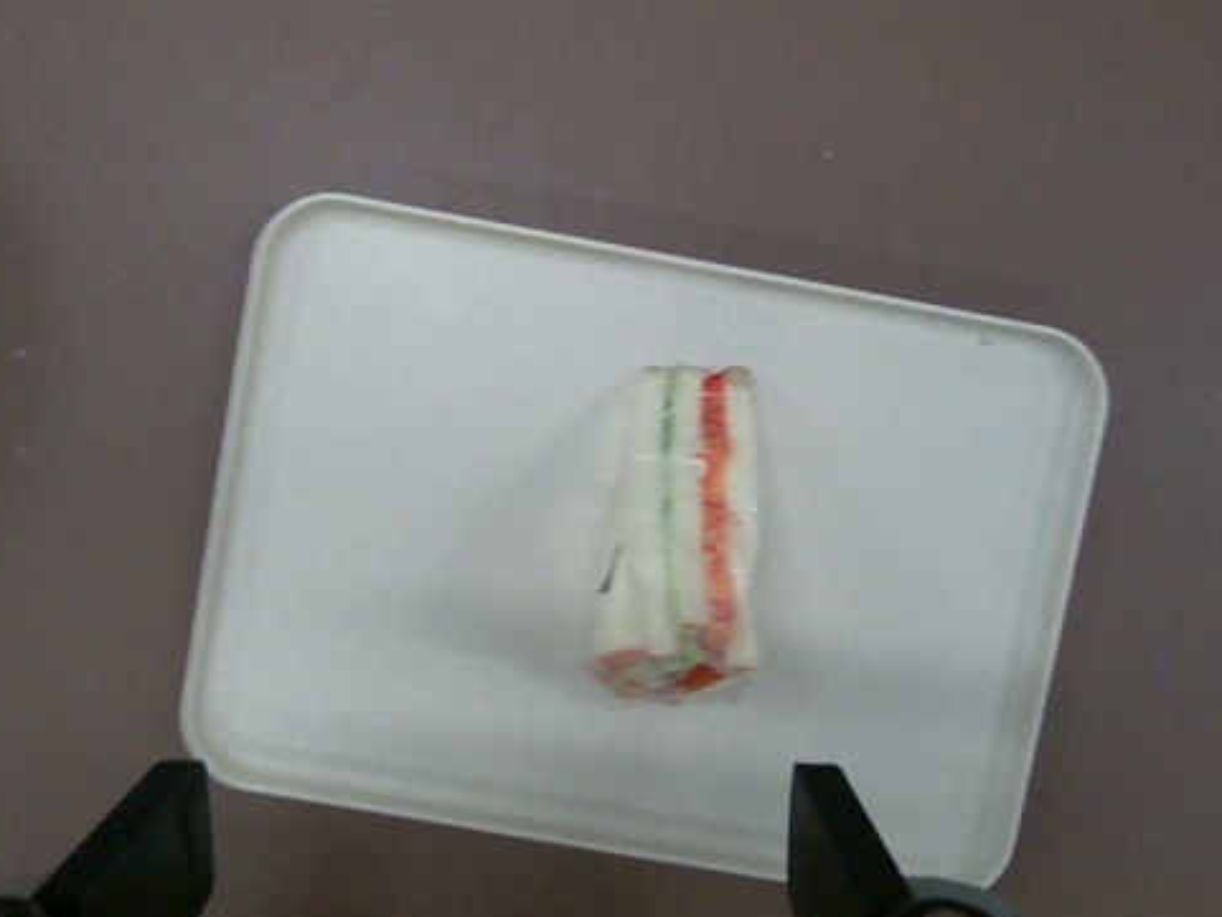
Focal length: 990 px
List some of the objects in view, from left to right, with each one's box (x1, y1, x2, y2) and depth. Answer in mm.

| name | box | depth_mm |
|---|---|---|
| white plastic tray | [183, 196, 1105, 884] | 435 |
| wrapped sandwich | [592, 366, 760, 701] | 423 |

